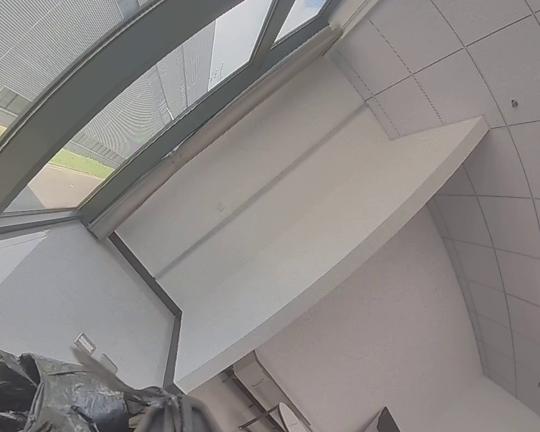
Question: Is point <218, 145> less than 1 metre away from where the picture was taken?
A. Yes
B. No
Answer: B. No

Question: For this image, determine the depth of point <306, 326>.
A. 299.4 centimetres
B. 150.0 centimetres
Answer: A. 299.4 centimetres

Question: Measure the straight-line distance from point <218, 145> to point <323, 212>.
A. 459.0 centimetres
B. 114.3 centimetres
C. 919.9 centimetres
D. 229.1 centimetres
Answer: B. 114.3 centimetres

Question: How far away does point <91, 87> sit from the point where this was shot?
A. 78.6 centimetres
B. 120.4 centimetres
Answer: A. 78.6 centimetres

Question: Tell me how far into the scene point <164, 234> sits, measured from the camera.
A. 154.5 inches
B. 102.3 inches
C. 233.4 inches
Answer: B. 102.3 inches

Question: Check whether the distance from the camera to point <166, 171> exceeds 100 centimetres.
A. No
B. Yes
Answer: B. Yes

